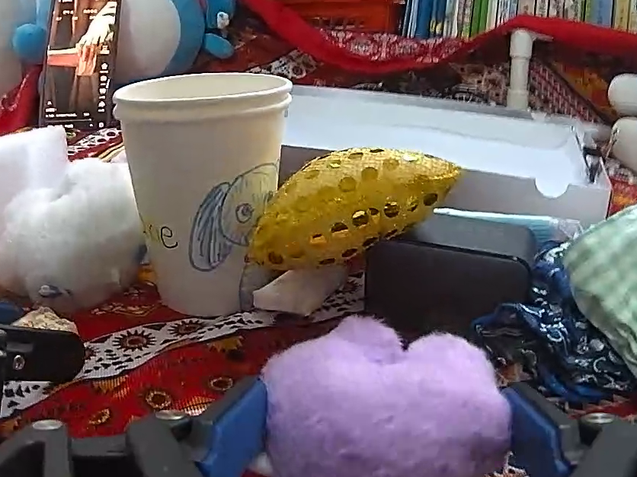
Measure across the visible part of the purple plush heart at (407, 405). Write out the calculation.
Real size ≈ 5.7 cm
Opposite edges: (271, 467), (491, 368)
Apparent size = √((491 - 271)² + (467 - 368)²) = 241 px
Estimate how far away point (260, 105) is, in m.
0.21
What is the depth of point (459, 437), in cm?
11.9
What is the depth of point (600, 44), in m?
0.55
